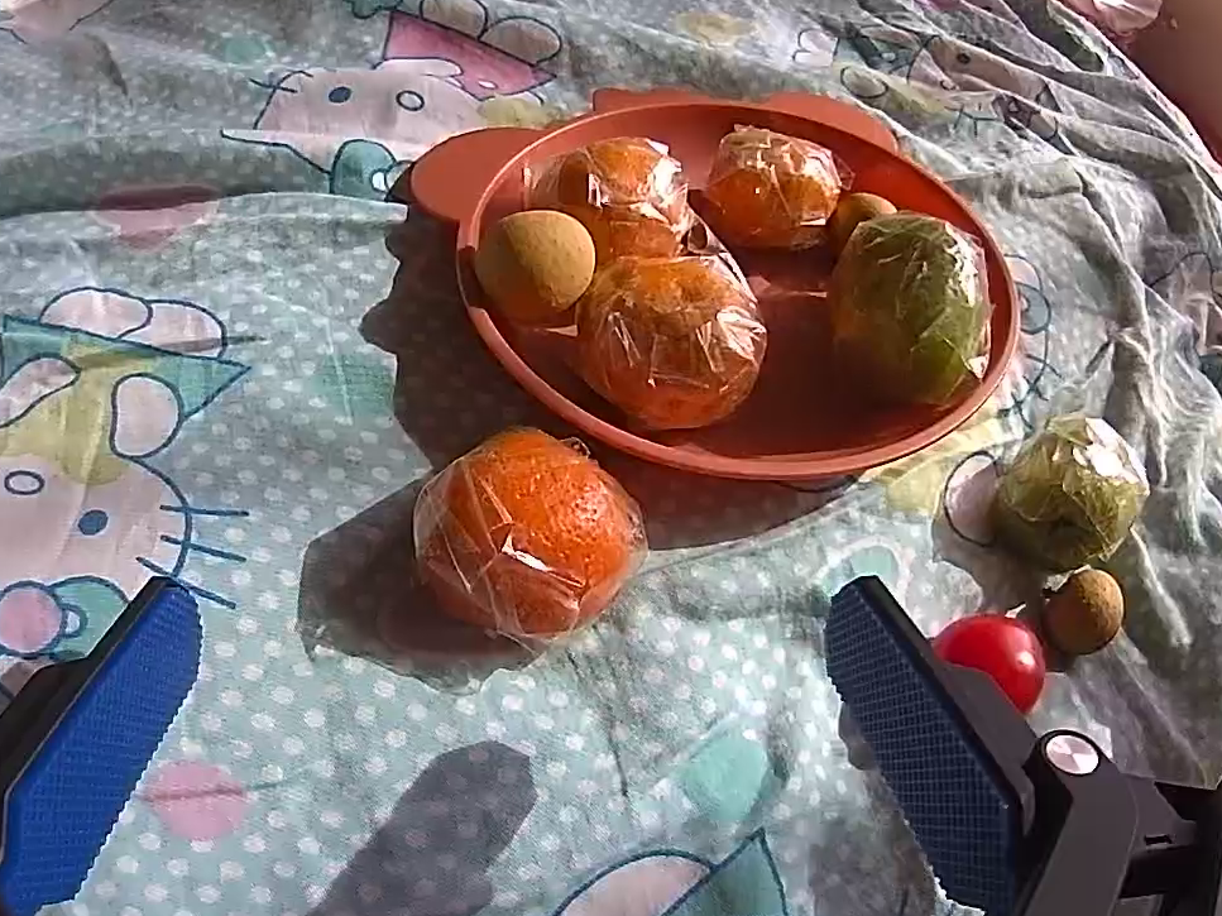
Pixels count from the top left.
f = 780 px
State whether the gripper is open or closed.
It is open

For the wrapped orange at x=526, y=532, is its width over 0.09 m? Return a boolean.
False

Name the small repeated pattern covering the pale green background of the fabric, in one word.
Dots

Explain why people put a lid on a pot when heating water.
A lid keeps heat in, so the water boils sooner.

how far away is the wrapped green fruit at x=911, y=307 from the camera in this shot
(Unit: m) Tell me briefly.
Estimated at 0.163 m.

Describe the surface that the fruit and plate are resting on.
A wrinkled, cartoon-printed cloth

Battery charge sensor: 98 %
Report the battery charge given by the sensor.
The battery charge is 98 %.

